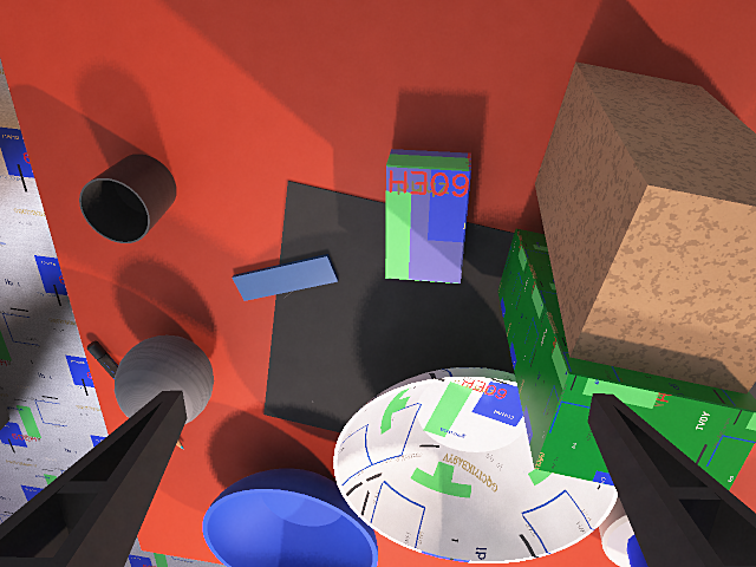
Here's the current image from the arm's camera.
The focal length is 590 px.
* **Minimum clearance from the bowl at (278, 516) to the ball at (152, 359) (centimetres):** 7.1
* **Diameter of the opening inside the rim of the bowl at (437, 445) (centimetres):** 17.9
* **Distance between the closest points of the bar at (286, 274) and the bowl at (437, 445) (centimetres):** 7.6
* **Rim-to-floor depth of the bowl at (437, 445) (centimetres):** 6.0
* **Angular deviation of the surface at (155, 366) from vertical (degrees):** 27
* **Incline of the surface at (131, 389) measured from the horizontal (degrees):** 36
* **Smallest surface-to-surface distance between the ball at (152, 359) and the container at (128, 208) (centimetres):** 8.4
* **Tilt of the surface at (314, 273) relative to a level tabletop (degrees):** 0
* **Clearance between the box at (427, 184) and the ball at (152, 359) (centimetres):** 15.1
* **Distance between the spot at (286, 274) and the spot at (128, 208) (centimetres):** 10.8
